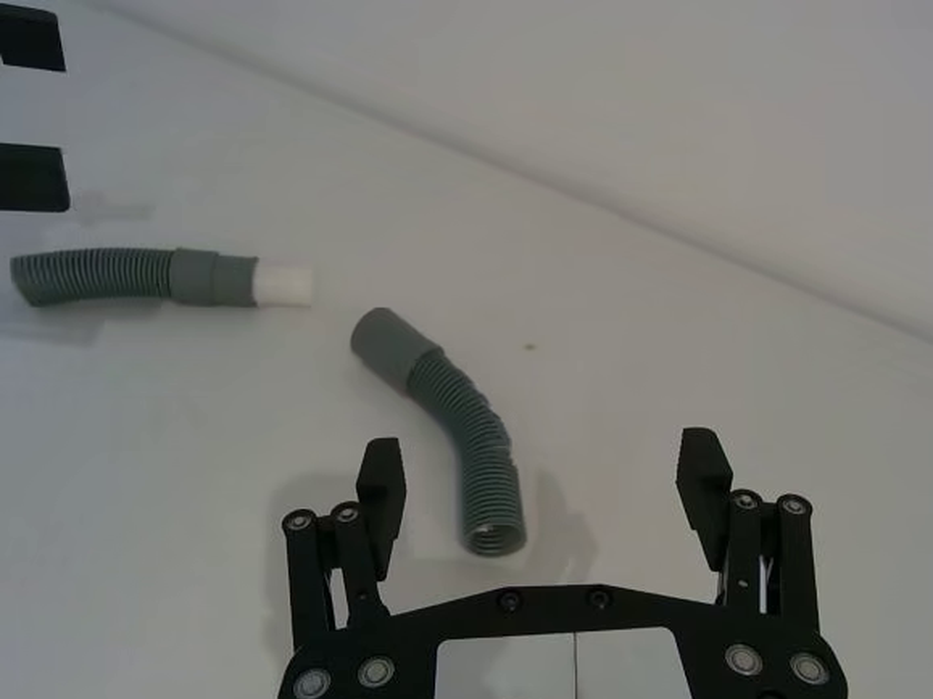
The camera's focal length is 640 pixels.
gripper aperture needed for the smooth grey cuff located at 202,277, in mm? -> It measures about 24 millimetres.
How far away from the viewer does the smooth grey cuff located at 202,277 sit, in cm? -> It's roughly 28.9 centimetres from the lens.
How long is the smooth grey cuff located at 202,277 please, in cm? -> It measures roughly 3.6 centimetres.
